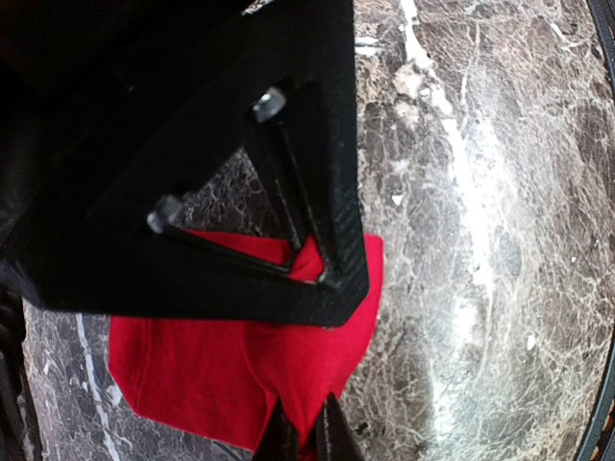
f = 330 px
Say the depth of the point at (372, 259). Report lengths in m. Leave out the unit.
0.098
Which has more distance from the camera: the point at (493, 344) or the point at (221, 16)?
point at (493, 344)
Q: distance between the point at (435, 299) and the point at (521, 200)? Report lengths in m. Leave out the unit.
0.047
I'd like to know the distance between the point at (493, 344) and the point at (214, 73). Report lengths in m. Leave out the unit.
0.113
